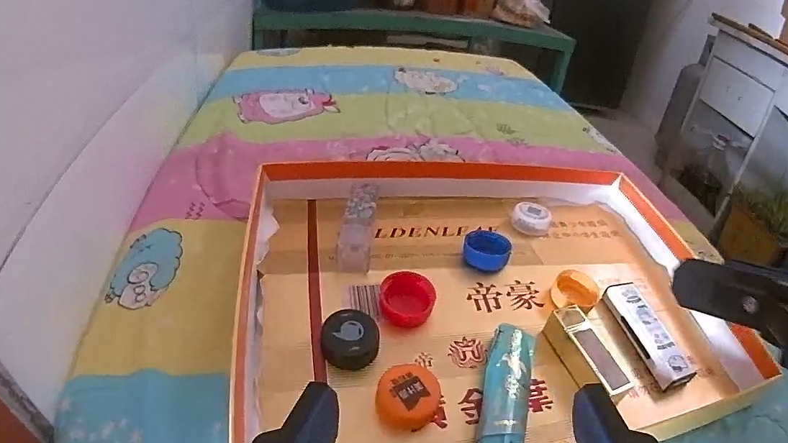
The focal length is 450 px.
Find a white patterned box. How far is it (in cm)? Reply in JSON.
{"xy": [649, 336], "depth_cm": 25.2}
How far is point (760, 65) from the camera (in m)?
1.039
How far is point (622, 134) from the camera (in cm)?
205.5
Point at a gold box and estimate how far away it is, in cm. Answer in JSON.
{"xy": [586, 350], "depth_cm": 22.6}
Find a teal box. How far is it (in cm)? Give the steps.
Pixel: (505, 393)
Edge pixels: (481, 394), (529, 400)
Apparent size = sqrt((529 - 481)^2 + (400 - 394)^2) = 48 px
Actual size ≈ 2.3 cm
Distance = focal length * actual size / apparent size = 450 * 2.3 / 48 = 21.6 cm
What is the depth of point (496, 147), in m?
0.437
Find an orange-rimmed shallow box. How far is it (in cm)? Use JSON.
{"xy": [245, 300], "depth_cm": 20.2}
